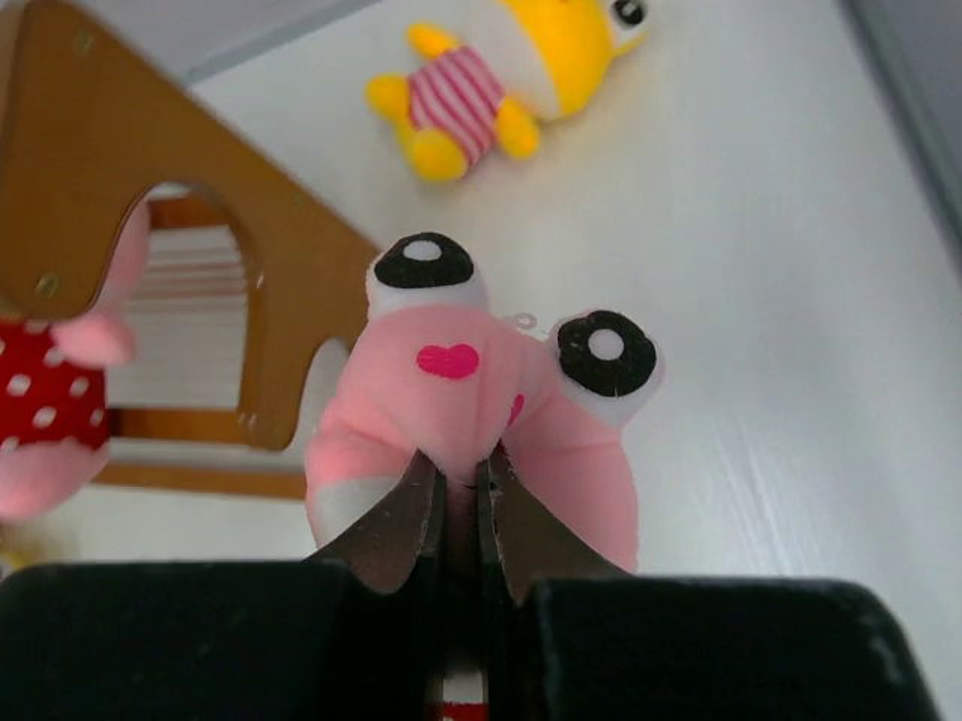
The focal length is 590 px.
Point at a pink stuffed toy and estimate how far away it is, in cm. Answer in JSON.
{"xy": [442, 379], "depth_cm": 13.7}
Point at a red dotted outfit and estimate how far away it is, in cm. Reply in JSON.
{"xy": [51, 398], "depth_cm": 28.4}
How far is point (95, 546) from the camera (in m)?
0.507
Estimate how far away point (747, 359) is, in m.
0.398
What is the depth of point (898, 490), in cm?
36.4
